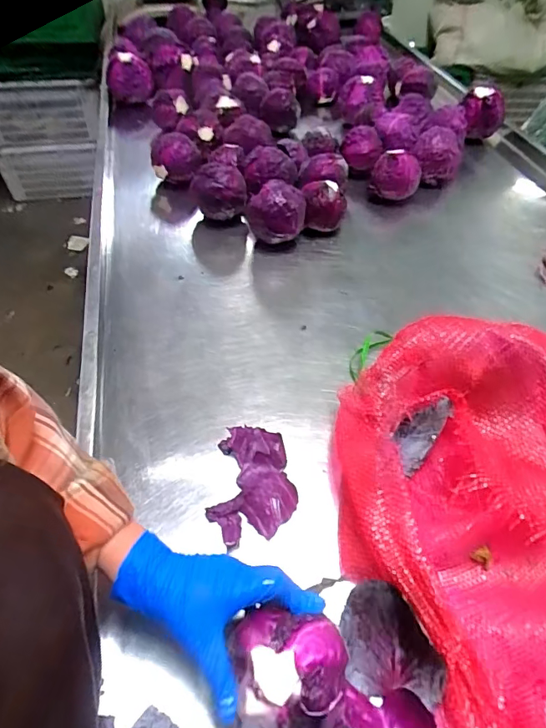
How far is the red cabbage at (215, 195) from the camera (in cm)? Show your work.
Opposite edges: (218, 162), (218, 221)
Physical size ≈ 11.6 cm
Apparent size = 221 - 162 = 59 px
Focal length ≈ 470 px
Depth = focal length * physical size / apparent size = 470 * 11.6 / 59 = 92.4 cm
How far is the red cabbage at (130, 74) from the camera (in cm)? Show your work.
Opposite edges: (129, 51), (129, 104)
Physical size ≈ 13.8 cm
Apparent size = 104 - 51 = 53 px
Depth = focal length * physical size / apparent size = 470 * 13.8 / 53 = 122.4 cm
